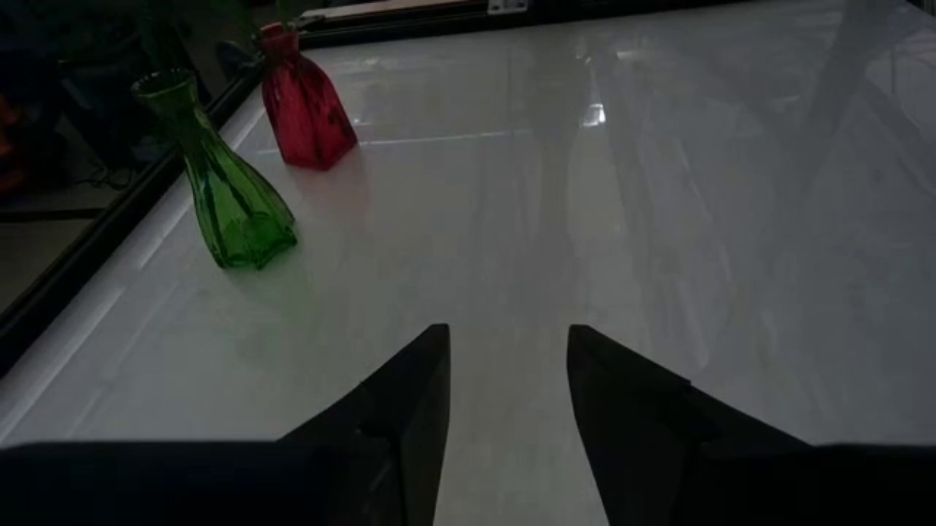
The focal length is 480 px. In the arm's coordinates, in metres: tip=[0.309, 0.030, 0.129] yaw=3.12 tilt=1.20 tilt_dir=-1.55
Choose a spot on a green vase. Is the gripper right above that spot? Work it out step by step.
Green vase: at (244, 216)
Spot straight below the gripper: below the image
Error right in the image ~ -0.166 m
Error up in the image ~ 0.180 m
Image right, in the arm's axes = (cos(yaw), sin(yaw)) = (cos(3.12), sin(3.12)) = (-1.000, 0.022)
Image up, in the arm's axes = (-sin(yaw), cos(yaw)) = (-0.022, -1.000)
Move = error right * image right + error up * image up = -0.166 * (-1.000, 0.022) + 0.180 * (-0.022, -1.000) = (0.162, -0.184) m
Goal = tip + move = (0.309, 0.030) + (0.162, -0.184) = (0.471, -0.154) m
Length of the move = sqrt(0.162**2 + (-0.184)**2) = 0.245 m
Lined up (within 0.02 m)? 0.245 >= 0.02, so no
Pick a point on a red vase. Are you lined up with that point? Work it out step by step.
Red vase: at (313, 130)
Spot straight below the gripper: below the image
Error right in the image ~ -0.152 m
Error up in the image ~ 0.302 m
Image right, in the arm's axes = (cos(yaw), sin(yaw)) = (cos(3.12), sin(3.12)) = (-1.000, 0.022)
Image up, in the arm's axes = (-sin(yaw), cos(yaw)) = (-0.022, -1.000)
Move = error right * image right + error up * image up = -0.152 * (-1.000, 0.022) + 0.302 * (-0.022, -1.000) = (0.145, -0.305) m
Goal = tip + move = (0.309, 0.030) + (0.145, -0.305) = (0.454, -0.275) m
Length of the move = sqrt(0.145**2 + (-0.305)**2) = 0.338 m
Lined up (within 0.02 m)? 0.338 >= 0.02, so no
